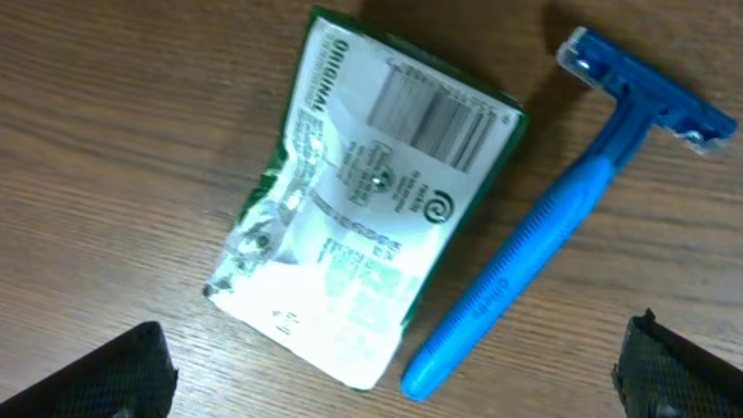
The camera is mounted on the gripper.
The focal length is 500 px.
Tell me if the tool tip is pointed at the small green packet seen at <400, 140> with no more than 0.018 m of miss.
no
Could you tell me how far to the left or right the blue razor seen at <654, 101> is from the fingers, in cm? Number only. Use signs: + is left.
-5.9
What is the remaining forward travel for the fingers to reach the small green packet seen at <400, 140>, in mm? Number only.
32
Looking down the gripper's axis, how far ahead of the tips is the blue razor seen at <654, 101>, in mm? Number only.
38
